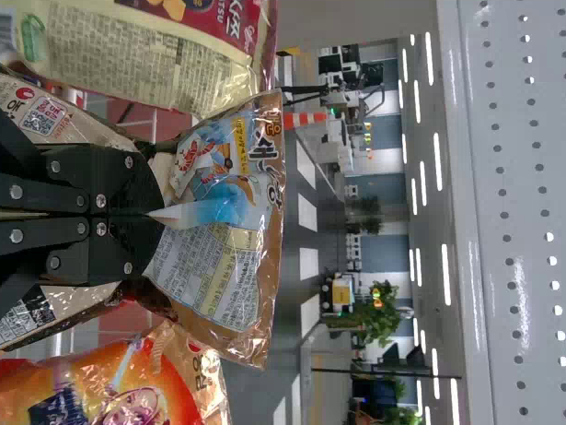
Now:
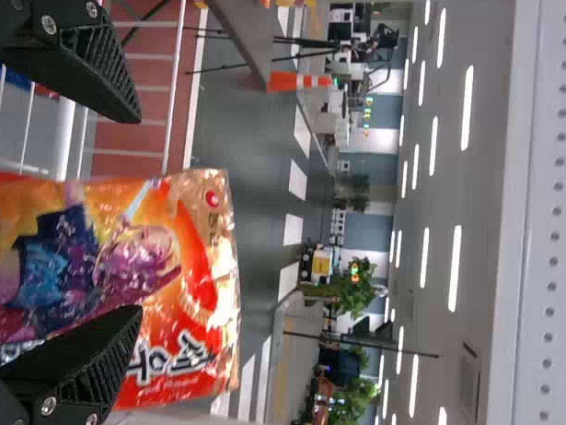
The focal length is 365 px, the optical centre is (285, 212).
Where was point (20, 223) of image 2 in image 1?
[13, 419]
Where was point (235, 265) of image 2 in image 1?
[223, 398]
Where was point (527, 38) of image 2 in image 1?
[464, 169]
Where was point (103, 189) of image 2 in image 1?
[89, 365]
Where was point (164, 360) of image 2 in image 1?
out of view
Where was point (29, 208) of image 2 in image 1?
[21, 402]
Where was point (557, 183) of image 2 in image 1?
[513, 308]
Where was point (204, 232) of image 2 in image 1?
[190, 379]
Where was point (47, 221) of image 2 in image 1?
[37, 410]
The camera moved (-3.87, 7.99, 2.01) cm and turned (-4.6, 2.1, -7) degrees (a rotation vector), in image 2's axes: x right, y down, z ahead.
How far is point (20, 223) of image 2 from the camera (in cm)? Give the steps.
In image 1: (13, 419)
Lens distortion: small
Without the rotation = (13, 419) rotated by (4.6, -2.1, 7) degrees = (-19, 353)
Disparity in y = 353 − 223 = 130 px
Pixels from centre = 353 − 212 = 141 px
Depth = (focal length × move down − pixels from centre × move ahead) / disparity = (365 × 7.99 − 141 × 2.01) / 130 = (2916.35 − 283.41) / 130 = 2632.94 / 130 = 20.3 cm
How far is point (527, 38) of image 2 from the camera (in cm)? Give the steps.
In image 1: (464, 169)
Lens distortion: small
Without the rotation = (464, 169) rotated by (4.6, -2.1, 7) degrees = (455, 161)
Disparity in y = 161 − 38 = 123 px
Pixels from centre = 161 − 212 = -51 px
Depth = (focal length × move down − pixels from centre × move ahead) / disparity = (365 × 7.99 − (-51) × 2.01) / 123 = (2916.35 − (-102.51)) / 123 = 3018.86 / 123 = 24.5 cm
